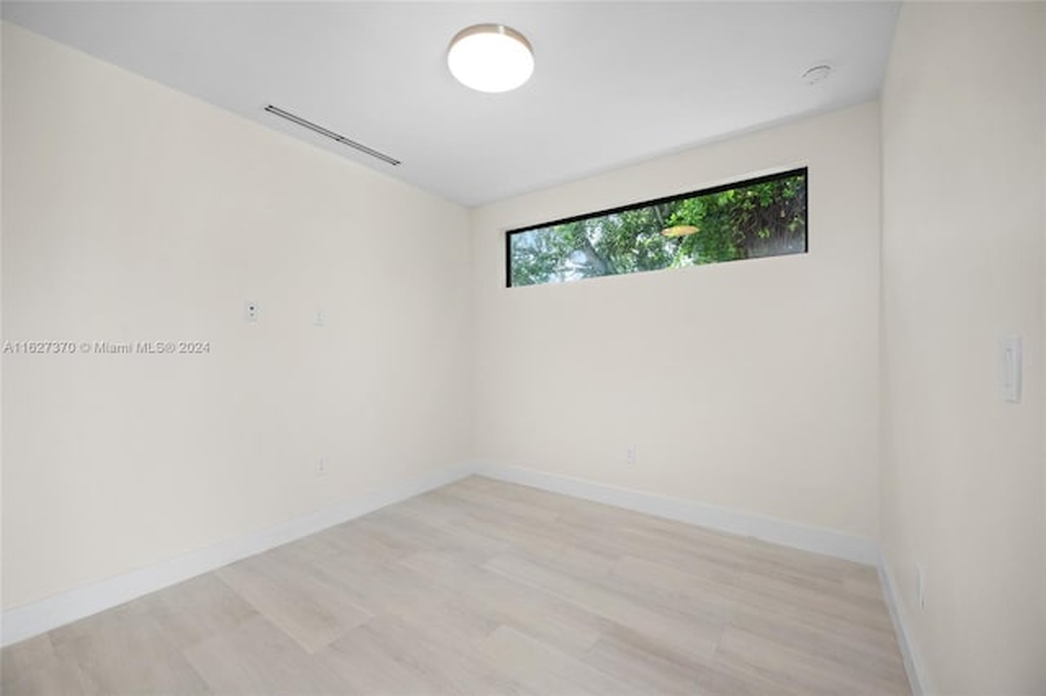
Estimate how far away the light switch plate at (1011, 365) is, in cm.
79.1
